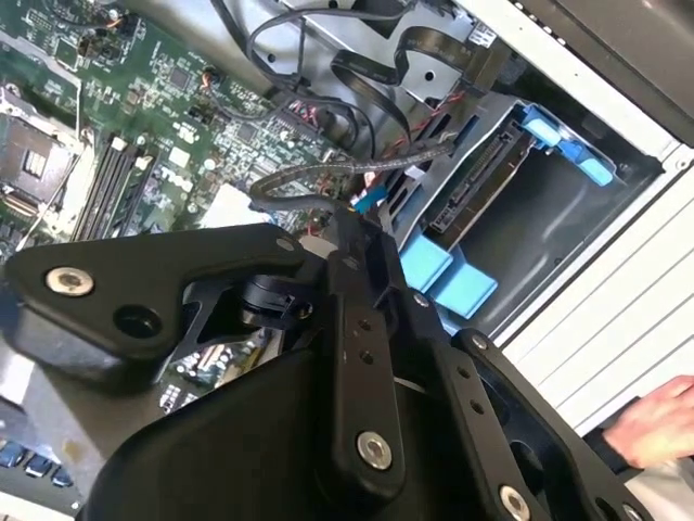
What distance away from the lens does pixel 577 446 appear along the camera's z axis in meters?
0.096

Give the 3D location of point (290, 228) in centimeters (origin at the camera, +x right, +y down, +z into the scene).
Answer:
(-4.5, -2.5, 35.0)

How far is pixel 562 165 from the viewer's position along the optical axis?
255 millimetres

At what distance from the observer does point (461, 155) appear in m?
0.207

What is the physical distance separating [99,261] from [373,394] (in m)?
0.055

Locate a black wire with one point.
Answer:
(299,203)

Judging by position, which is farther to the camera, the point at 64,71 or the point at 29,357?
the point at 64,71

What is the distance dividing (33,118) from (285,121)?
190 millimetres

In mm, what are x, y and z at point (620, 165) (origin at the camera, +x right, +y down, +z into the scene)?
(125, -42, 193)

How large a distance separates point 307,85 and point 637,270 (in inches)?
12.67

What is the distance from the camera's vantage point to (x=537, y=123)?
0.180 m

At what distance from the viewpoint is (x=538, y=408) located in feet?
0.342

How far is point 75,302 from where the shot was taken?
0.220 ft

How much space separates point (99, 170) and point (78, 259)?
0.304m

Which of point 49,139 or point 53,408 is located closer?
point 53,408

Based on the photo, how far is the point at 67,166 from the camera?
1.112ft

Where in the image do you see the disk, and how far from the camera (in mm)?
(477, 188), 205 mm

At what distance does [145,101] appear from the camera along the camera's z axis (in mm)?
317

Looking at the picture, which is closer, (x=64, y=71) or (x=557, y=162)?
(x=557, y=162)
